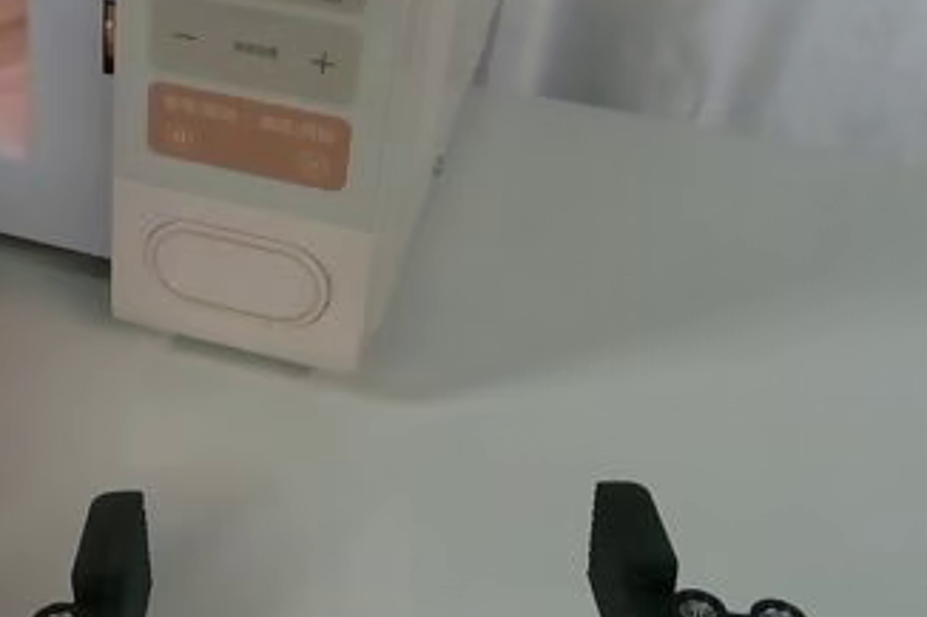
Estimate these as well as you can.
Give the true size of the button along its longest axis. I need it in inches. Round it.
2 inches

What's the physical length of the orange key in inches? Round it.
2 inches

